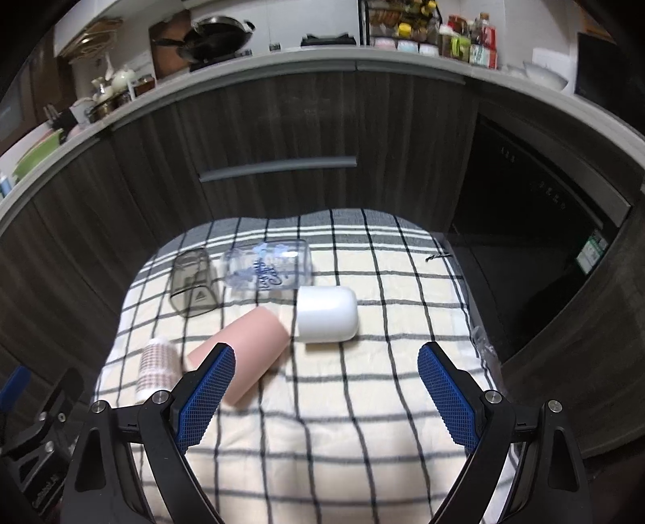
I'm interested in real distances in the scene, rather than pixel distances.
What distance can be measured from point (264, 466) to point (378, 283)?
0.938ft

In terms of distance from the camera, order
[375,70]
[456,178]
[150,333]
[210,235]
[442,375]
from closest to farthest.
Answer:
[442,375] < [150,333] < [210,235] < [375,70] < [456,178]

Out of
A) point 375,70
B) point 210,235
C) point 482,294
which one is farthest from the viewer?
point 482,294

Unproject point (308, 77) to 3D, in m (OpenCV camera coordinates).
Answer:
(-0.052, -0.594, 0.563)

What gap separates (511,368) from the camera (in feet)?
1.715

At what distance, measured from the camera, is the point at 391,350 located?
291 millimetres

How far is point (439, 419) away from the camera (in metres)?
0.226

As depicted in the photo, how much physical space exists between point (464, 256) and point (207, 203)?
1048mm

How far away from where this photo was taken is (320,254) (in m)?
0.405

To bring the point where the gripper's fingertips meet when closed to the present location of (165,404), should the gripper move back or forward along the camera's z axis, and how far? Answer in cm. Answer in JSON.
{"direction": "back", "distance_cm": 6.5}

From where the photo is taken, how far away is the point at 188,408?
0.216 ft

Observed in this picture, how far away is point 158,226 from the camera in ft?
3.195

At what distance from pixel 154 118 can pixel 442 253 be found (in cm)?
99.2

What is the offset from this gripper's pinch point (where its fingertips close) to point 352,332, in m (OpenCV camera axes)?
(0.028, 0.026, 0.145)

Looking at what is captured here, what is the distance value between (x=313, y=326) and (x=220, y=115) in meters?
0.770

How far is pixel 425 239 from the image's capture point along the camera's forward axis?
1.373 feet

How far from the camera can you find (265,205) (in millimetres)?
928

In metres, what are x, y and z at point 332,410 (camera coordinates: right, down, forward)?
(0.007, 0.147, 0.247)

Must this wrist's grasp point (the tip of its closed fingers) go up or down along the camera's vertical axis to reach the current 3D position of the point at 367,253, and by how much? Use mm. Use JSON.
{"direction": "up", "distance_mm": 75}

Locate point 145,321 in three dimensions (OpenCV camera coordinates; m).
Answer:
(-0.300, 0.072, 0.329)

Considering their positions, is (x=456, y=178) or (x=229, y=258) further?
(x=456, y=178)

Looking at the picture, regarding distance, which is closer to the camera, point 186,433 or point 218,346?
point 186,433

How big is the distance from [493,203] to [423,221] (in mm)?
376

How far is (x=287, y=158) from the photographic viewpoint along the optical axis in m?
0.781

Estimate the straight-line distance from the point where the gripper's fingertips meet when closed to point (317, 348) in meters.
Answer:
0.179

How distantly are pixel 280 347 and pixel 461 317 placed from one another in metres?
0.247

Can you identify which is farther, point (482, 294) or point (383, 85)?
point (482, 294)
